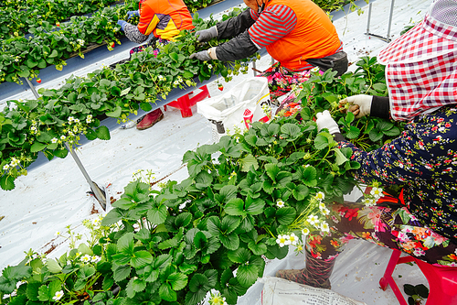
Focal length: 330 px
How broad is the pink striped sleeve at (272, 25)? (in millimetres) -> about 166 mm
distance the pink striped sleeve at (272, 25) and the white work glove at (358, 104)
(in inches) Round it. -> about 30 in
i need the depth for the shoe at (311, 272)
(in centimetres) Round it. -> about 139 cm
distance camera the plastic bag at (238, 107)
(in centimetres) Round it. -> about 188 cm
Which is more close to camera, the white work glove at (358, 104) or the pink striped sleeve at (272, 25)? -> the white work glove
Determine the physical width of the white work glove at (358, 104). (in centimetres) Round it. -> about 11 cm
